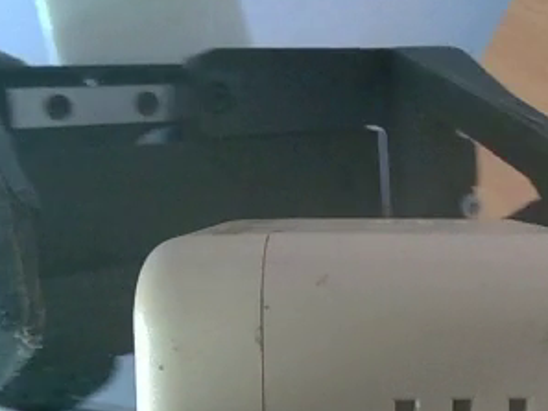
**Question:** please estimate depth for the point at <417, 94>
(A) 31.7 centimetres
(B) 58.3 centimetres
(C) 17.2 centimetres
**Answer:** (C) 17.2 centimetres

**Question:** At what distance from the camera does the point at <445, 69> appear?
(A) 16.5 centimetres
(B) 9.7 centimetres
**Answer:** (A) 16.5 centimetres

**Question:** I'd like to know the distance between the point at <417, 94> and the point at <96, 238>.
(A) 8.2 centimetres
(B) 11.8 centimetres
(C) 23.9 centimetres
(D) 16.8 centimetres
**Answer:** (A) 8.2 centimetres

**Question:** Depth reading at the point at <154, 205>?
(A) 18.0 centimetres
(B) 10.9 centimetres
**Answer:** (A) 18.0 centimetres

**Question:** Range to the point at <109, 240>?
(A) 35.8 centimetres
(B) 17.7 centimetres
**Answer:** (B) 17.7 centimetres

**Question:** Estimate the camera's range to the point at <13, 107>.
(A) 34.3 centimetres
(B) 17.2 centimetres
(C) 4.3 centimetres
(D) 8.6 centimetres
**Answer:** (B) 17.2 centimetres

